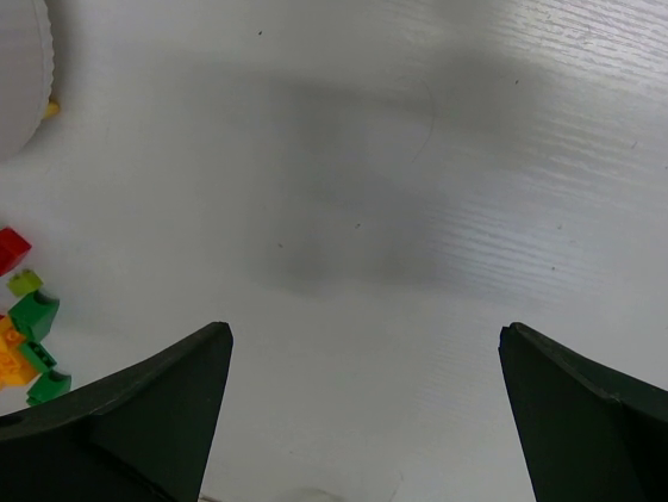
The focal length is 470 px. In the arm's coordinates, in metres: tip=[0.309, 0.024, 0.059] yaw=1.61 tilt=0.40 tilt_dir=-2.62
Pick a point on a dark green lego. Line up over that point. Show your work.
Dark green lego: pixel (52, 383)
Where the gripper would land: (397, 232)
Error right in the image ≈ -0.223 m
Error up in the image ≈ -0.121 m
Image right, in the arm's axes = (cos(yaw), sin(yaw)) = (cos(1.61), sin(1.61)) = (-0.039, 0.999)
Image up, in the arm's axes = (-sin(yaw), cos(yaw)) = (-0.999, -0.039)
Move = error right · image right + error up · image up = -0.223 · (-0.039, 0.999) + (-0.121) · (-0.999, -0.039) = (0.130, -0.218) m
Target = tip + move = (0.309, 0.024) + (0.130, -0.218) = (0.439, -0.194) m
Distance to move = √(0.130² + (-0.218)²) = 0.254 m
Lined up before moving (within 0.02 m)? 0.254 ≥ 0.02, so no
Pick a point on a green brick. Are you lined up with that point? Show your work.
Green brick: pixel (32, 316)
Where the gripper would land: (397, 232)
Error right in the image ≈ -0.209 m
Error up in the image ≈ -0.063 m
Image right, in the arm's axes = (cos(yaw), sin(yaw)) = (cos(1.61), sin(1.61)) = (-0.039, 0.999)
Image up, in the arm's axes = (-sin(yaw), cos(yaw)) = (-0.999, -0.039)
Move = error right · image right + error up · image up = -0.209 · (-0.039, 0.999) + (-0.063) · (-0.999, -0.039) = (0.071, -0.206) m
Target = tip + move = (0.309, 0.024) + (0.071, -0.206) = (0.380, -0.182) m
Distance to move = √(0.071² + (-0.206)²) = 0.218 m
Lined up (within 0.02 m)? 0.218 ≥ 0.02, so no
